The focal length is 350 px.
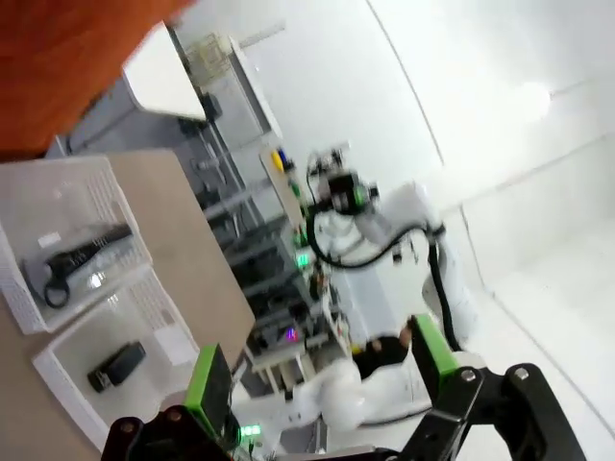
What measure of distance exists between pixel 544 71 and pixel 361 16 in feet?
8.072

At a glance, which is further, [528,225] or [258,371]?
[528,225]

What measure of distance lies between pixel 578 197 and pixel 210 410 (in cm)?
535.2

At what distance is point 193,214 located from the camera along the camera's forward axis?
985 mm

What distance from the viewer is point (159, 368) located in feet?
1.891

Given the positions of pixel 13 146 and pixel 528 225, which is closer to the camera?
pixel 13 146

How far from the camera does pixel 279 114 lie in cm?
398.6

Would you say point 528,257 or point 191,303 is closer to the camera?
point 191,303

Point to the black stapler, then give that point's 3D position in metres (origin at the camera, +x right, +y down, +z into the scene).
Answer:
(115, 366), at (-0.278, 0.188, 0.425)

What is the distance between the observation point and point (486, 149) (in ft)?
12.595

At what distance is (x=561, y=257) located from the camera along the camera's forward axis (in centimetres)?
386.1

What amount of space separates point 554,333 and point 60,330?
390.5cm

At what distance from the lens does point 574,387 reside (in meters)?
2.158

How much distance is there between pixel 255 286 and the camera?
2770 millimetres

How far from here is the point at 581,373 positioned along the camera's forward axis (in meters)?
2.246

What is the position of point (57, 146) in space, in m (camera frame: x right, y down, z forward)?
(-1.326, -0.471, 1.458)

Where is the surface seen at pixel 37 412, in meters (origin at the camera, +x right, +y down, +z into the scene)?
(-0.339, 0.221, 0.299)

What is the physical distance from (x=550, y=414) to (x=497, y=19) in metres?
4.838

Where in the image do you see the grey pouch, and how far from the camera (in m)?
(73,264), 0.382 m
